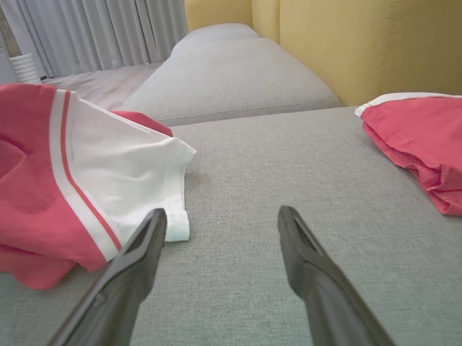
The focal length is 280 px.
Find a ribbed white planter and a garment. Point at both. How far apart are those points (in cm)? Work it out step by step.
Ribbed white planter: pixel (22, 63), depth ~ 276.4 cm
Garment: pixel (51, 170), depth ~ 22.6 cm
Gap across the image ~ 229.3 cm
Depth gap = 276.4 - 22.6 = 253.8 cm
Straight-line distance = sqrt(gap across the image**2 + depth gap**2) = sqrt(229.3**2 + 253.8**2) = 342.0 cm
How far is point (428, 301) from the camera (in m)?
0.16
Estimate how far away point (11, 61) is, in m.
2.69
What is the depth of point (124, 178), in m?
0.24
